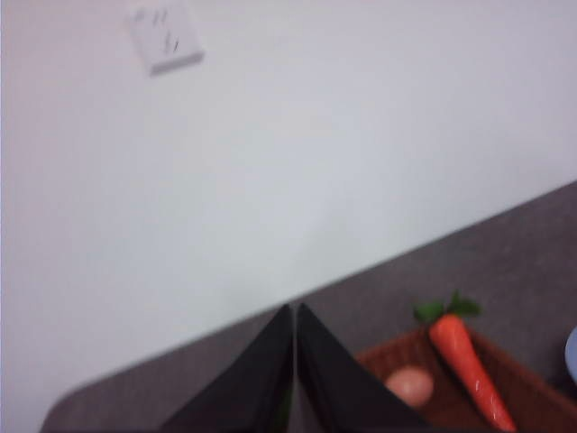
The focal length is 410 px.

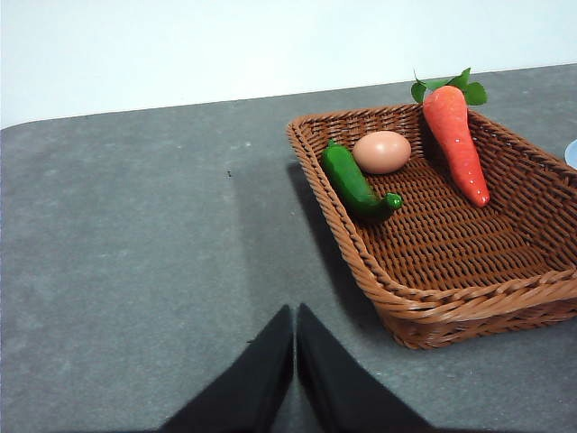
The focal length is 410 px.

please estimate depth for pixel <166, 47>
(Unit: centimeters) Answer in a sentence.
Its depth is about 65.0 cm.
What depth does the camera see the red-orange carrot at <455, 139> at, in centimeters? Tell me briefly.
Depth: 38.8 cm.
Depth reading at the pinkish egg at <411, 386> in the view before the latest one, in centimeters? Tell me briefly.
Around 46.3 cm.
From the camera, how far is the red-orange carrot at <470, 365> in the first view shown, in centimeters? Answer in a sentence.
The camera is 44.9 cm from the red-orange carrot at <470, 365> in the first view shown.
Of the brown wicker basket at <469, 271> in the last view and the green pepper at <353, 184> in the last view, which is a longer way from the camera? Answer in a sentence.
My answer is the green pepper.
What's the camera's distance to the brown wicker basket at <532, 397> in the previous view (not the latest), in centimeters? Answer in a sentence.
It's roughly 39.9 cm from the lens.
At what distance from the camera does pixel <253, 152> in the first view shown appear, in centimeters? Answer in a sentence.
The camera is 72.4 cm from pixel <253, 152> in the first view shown.
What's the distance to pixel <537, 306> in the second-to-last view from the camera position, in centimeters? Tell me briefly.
60.1 cm.
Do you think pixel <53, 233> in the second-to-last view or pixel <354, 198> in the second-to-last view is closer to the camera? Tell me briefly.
Closer: pixel <53, 233> in the second-to-last view
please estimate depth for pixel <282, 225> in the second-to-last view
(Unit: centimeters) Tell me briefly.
76.4 cm or so.
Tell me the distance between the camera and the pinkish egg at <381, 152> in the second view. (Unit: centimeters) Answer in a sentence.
It's 40.5 cm away.
